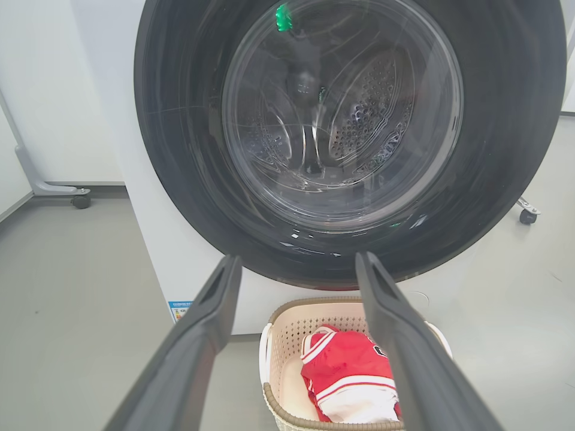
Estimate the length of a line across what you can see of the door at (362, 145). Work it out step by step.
Real size ≈ 44.8 cm
Opposite edges: (145, 145), (549, 145)
Apparent size = 549 - 145 = 404 px
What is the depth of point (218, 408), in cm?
48.8
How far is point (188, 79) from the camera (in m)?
0.32
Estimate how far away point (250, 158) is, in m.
0.41
